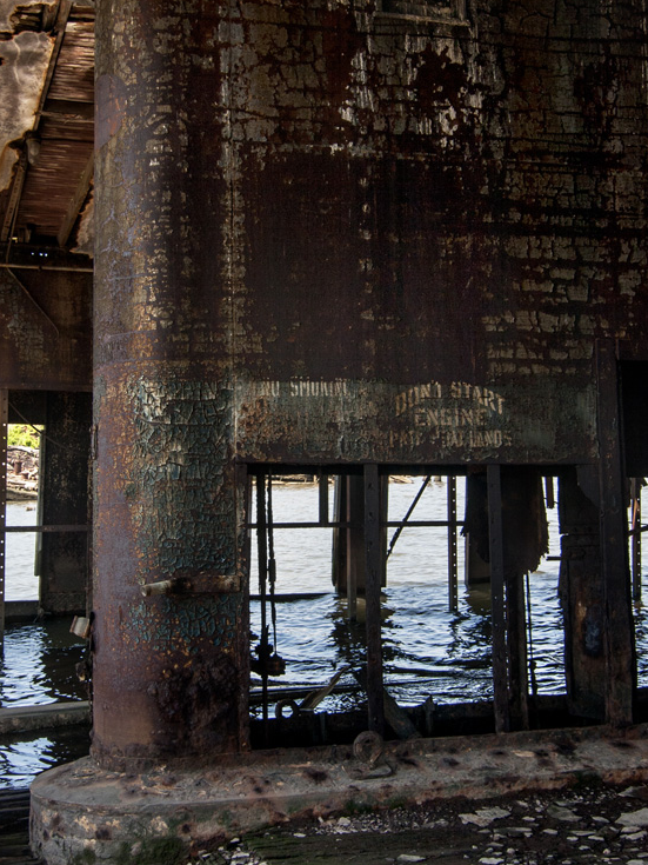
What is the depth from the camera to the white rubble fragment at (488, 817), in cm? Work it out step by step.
Edge pixels: (463, 823), (509, 810)
Real size across the view ≈ 26.5 cm
Size in pixels = √((509 - 463)² + (823 - 810)²) = 48 px
Focal length ≈ 930 px
Depth = focal length · real size / size in pixels = 930 · 26.5 / 48 = 513.4 cm
